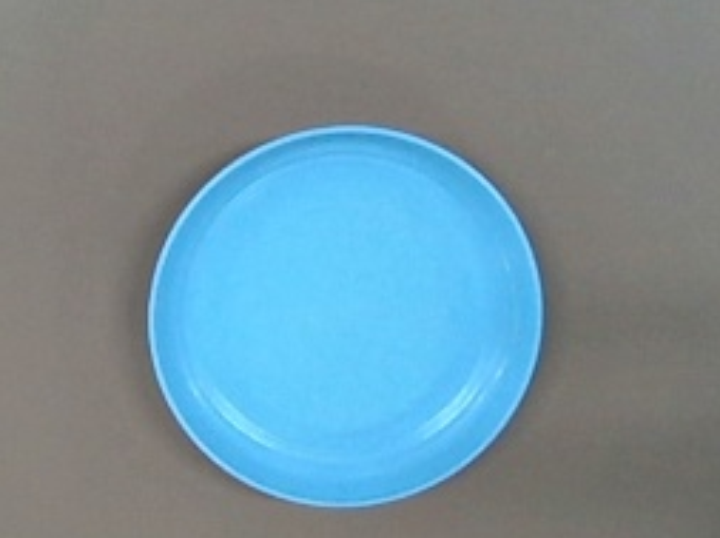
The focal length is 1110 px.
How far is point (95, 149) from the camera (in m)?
0.565
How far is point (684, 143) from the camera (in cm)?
56.2
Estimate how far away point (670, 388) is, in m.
0.591
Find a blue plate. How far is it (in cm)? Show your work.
Pixel: (345, 320)
Endpoints: (149, 315), (542, 315)
Size in the image = 542 - 149 = 393 px
Actual size ≈ 20.1 cm
Depth = focal length * actual size / size in the image = 1110 * 20.1 / 393 = 56.8 cm
